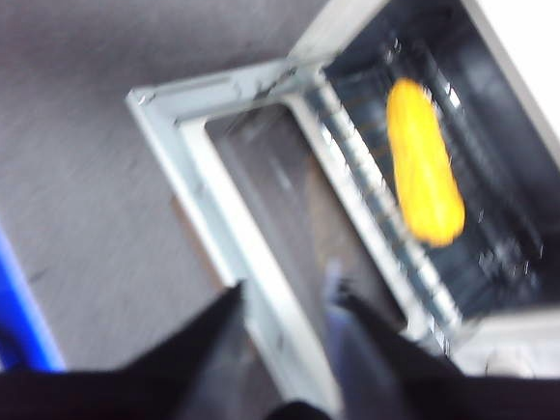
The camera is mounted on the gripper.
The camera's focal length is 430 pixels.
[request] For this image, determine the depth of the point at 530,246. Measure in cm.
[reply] 34.9 centimetres
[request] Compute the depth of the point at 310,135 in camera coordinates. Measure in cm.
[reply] 38.7 centimetres
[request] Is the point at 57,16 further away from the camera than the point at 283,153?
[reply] No
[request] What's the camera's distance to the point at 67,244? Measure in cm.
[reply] 29.3 centimetres
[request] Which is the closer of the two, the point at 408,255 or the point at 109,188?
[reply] The point at 109,188
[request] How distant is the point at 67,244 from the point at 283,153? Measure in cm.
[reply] 19.6 centimetres
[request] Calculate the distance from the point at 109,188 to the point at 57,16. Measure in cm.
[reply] 14.1 centimetres
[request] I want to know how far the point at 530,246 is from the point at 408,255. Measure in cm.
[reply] 9.5 centimetres
